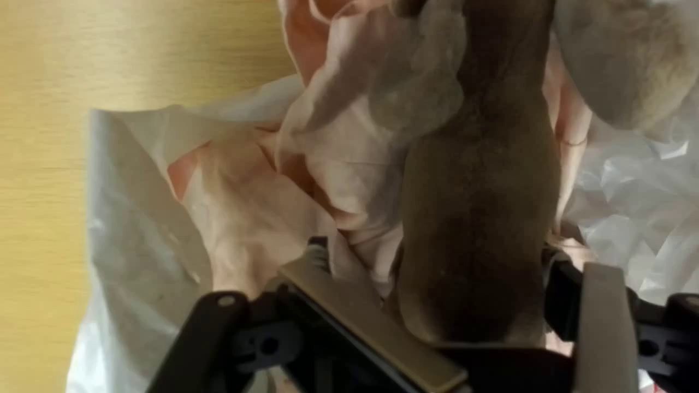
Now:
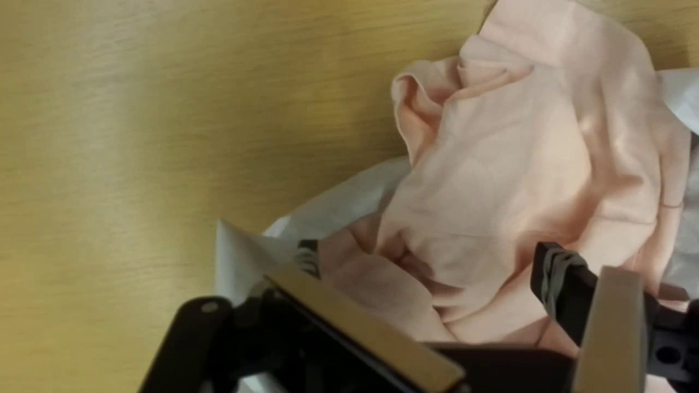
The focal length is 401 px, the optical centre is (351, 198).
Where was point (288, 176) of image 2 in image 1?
[199, 83]
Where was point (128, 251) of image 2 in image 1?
[54, 151]
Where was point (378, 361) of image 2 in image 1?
on the gripper
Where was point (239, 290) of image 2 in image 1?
[104, 192]
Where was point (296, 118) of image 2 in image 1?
[203, 17]
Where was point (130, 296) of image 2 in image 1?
[62, 195]
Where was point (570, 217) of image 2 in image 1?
hidden
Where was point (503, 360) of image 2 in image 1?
on the gripper
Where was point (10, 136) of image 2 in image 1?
out of view
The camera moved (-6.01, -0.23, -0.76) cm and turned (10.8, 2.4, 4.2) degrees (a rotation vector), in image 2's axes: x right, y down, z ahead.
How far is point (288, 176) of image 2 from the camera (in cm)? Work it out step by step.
Match in image 1: (199, 83)
Lens distortion: small
Without the rotation = (199, 83) rotated by (-10.8, -2.4, -4.2) degrees = (180, 172)
Parallax in x = 180 - 288 = -108 px
Pixels from centre = 180 - 351 = -171 px
Depth = (focal length * move right - pixels from centre * move ahead) / parallax = (401 * (-6.01) - (-171) * (-0.76)) / (-108) = (-2410.01 - 129.96) / (-108) = -2539.97 / (-108) = 23.5 cm
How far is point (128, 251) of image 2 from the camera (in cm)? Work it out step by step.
Match in image 1: (54, 151)
Lens distortion: small
Without the rotation = (54, 151) rotated by (-10.8, -2.4, -4.2) degrees = (27, 250)
Parallax in x = 27 - 128 = -101 px
Pixels from centre = 27 - 351 = -324 px
Depth = (focal length * move right - pixels from centre * move ahead) / parallax = (401 * (-6.01) - (-324) * (-0.76)) / (-101) = (-2410.01 - 246.24) / (-101) = -2656.25 / (-101) = 26.3 cm
